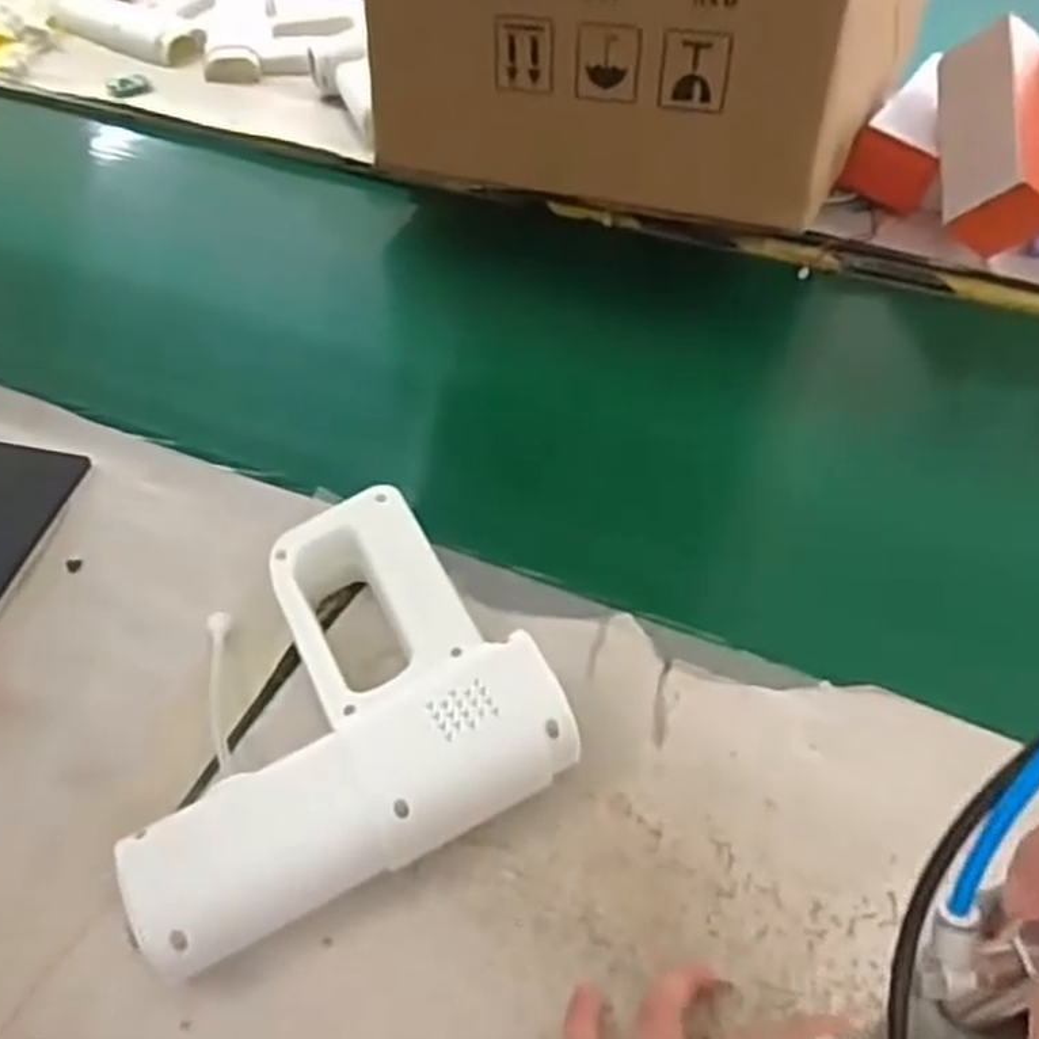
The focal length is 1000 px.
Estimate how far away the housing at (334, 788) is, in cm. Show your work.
Edge pixels: (117, 885), (543, 655)
Actual size ≈ 23.7 cm
Size in pixels = sqrt((543 - 117)^2 + (885 - 655)^2) = 484 px
Distance from the camera = focal length * actual size / size in pixels = 1000 * 23.7 / 484 = 49.0 cm
